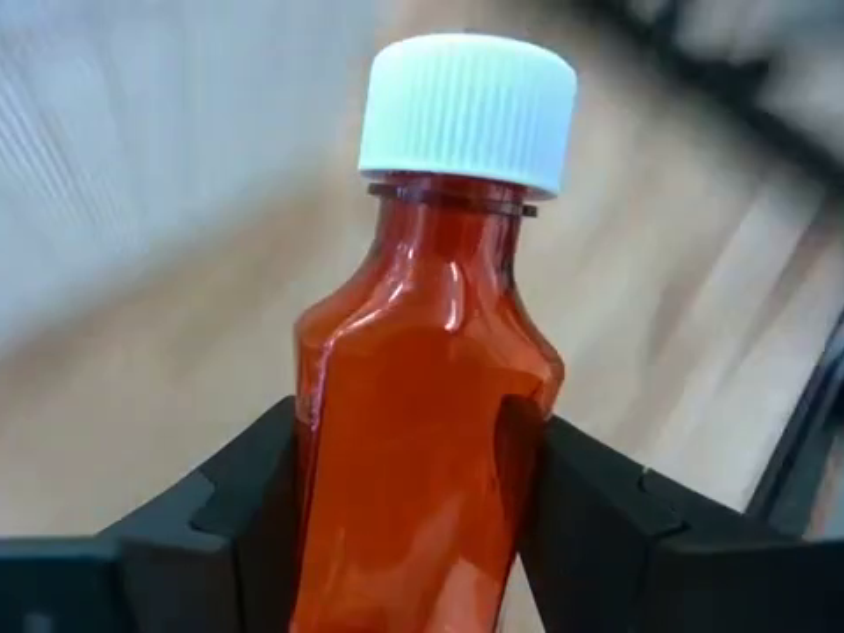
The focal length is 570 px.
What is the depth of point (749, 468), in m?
0.41
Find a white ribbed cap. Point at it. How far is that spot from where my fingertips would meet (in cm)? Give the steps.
Where the fingertips would meet: pixel (404, 422), depth ≈ 11.0 cm
White ribbed cap: pixel (468, 108), depth ≈ 7.6 cm
Ahead = object depth - fingertip depth = 7.6 - 11.0 = -3.4 cm
Right of the fingertips ≈ 0.6 cm
Down from the fingertips ≈ -4.8 cm
Total distance = sqrt(ahead^2 + right^2 + down^2) = sqrt((-3.4)^2 + 0.6^2 + (-4.8)^2) = 5.9 cm
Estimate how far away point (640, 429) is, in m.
0.39
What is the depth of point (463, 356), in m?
0.08
